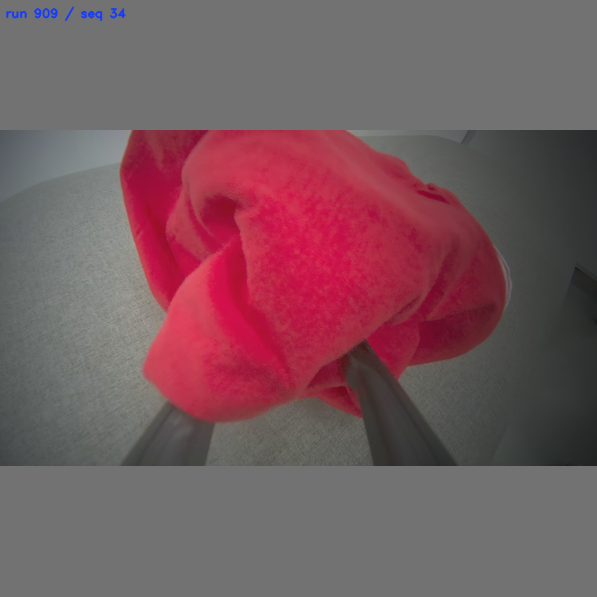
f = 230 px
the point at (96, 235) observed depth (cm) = 15
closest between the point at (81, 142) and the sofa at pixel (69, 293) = sofa at pixel (69, 293)
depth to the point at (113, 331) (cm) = 12
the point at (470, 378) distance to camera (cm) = 15
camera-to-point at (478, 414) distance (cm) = 13
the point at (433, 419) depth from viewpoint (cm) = 13
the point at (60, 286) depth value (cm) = 13
